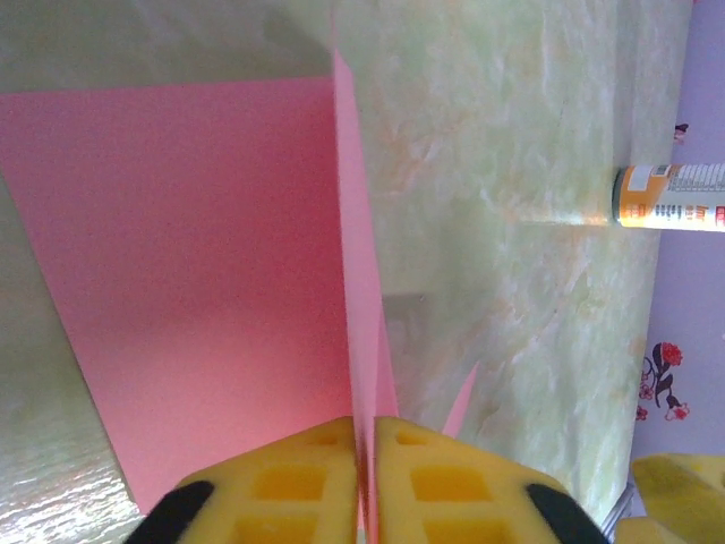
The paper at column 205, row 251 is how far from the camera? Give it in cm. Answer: Maybe 11.6 cm.
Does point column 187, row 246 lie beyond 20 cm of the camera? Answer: nope
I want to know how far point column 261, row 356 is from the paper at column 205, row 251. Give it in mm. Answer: The distance is about 35 mm.
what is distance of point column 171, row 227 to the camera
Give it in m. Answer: It's about 0.110 m away.
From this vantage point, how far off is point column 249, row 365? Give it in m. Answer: Roughly 0.128 m.
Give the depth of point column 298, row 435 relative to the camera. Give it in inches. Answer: Maybe 3.2 in.
